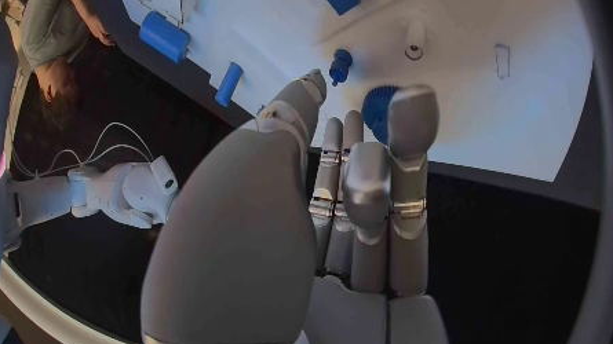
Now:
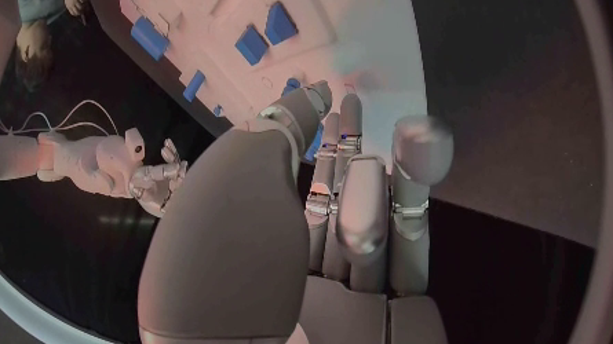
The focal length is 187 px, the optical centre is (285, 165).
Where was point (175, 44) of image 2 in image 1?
[197, 36]
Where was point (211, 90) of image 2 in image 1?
[252, 86]
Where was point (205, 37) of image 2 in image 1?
[238, 7]
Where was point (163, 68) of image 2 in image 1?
[189, 74]
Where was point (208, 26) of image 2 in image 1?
out of view
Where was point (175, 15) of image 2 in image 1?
out of view
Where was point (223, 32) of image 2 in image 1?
out of view
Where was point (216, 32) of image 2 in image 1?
out of view
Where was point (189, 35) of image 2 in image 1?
[213, 13]
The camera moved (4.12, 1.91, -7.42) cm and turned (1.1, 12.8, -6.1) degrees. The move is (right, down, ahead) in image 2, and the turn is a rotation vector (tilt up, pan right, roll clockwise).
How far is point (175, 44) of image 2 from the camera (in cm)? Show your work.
Match in image 1: (197, 36)
Lens distortion: too large to triangulate
Estimated depth ~ 24.1 cm
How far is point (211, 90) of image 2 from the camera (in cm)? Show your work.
Match in image 1: (252, 86)
Lens distortion: too large to triangulate
Estimated depth ~ 28.0 cm
